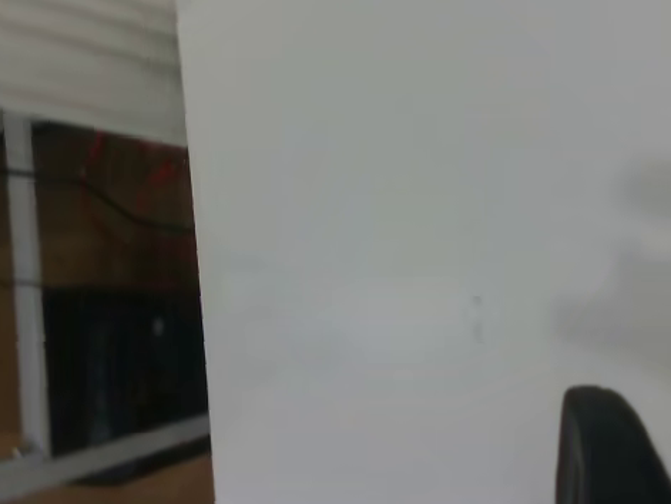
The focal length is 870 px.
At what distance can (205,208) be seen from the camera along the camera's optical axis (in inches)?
25.87

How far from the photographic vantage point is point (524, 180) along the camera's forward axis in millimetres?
537

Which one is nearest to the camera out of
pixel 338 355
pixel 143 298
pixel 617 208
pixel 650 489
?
pixel 650 489

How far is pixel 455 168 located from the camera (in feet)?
1.834

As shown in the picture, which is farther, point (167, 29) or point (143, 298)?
point (143, 298)

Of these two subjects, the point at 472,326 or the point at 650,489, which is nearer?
the point at 650,489

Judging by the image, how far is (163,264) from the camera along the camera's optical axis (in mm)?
2110

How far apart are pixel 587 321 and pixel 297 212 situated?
0.215 meters

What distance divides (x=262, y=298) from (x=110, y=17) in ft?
0.838

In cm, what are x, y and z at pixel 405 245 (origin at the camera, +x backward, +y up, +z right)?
(-57.7, 0.4, 4.6)

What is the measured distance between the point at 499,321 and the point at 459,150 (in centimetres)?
11.2

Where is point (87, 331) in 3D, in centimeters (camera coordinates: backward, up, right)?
(-183.5, -16.3, -50.8)

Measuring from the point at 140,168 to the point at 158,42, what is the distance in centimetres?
147.4

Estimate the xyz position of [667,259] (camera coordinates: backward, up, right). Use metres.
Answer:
(-0.497, -0.005, 0.191)

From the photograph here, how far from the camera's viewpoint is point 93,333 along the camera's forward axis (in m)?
1.844

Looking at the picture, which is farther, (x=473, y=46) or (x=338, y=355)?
(x=338, y=355)

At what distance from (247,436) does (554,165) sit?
296 mm

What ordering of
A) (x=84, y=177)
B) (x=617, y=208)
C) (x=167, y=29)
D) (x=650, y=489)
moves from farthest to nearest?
(x=84, y=177) → (x=167, y=29) → (x=617, y=208) → (x=650, y=489)

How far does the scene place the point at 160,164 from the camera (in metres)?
2.118

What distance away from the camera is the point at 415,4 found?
570 mm

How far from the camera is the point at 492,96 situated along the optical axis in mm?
546

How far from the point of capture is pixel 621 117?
1.664ft

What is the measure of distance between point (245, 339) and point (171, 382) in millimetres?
1402
